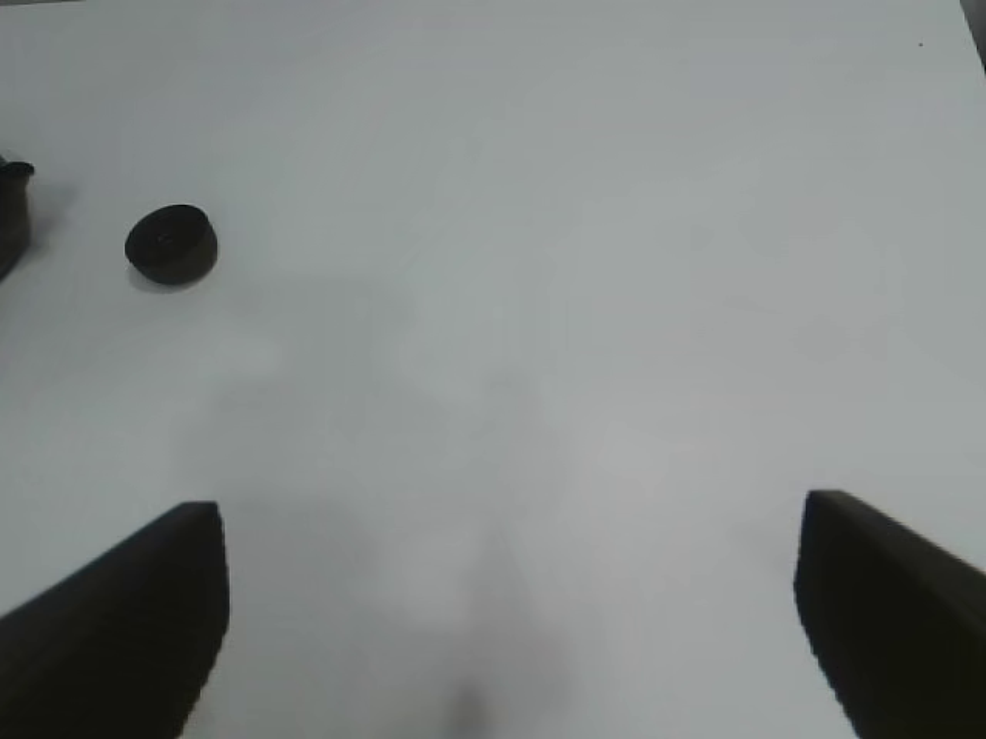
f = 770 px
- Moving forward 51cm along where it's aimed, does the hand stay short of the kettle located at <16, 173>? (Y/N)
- N
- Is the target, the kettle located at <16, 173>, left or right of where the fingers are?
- Left
